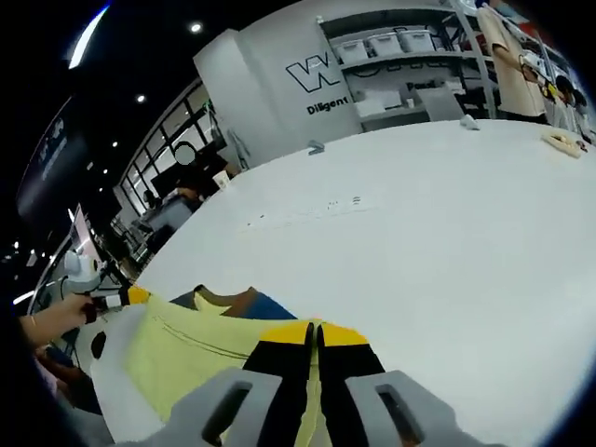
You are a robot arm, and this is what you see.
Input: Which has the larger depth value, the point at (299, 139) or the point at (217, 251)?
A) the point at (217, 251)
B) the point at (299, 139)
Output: B) the point at (299, 139)
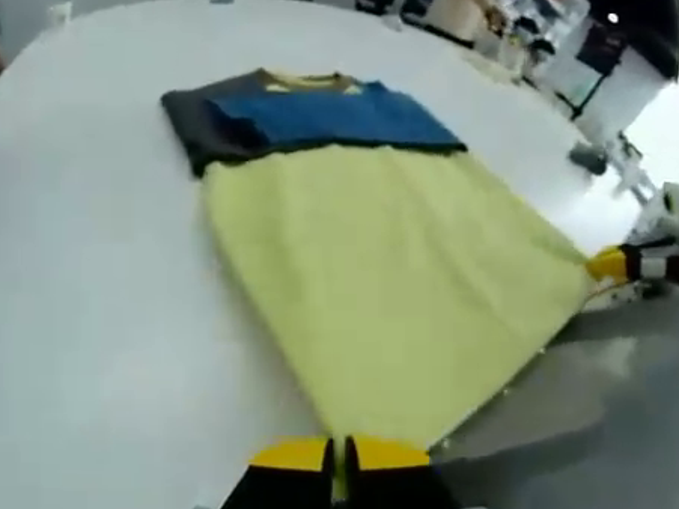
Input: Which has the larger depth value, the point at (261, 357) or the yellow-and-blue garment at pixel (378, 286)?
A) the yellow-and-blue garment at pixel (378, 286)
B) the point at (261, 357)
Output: A) the yellow-and-blue garment at pixel (378, 286)
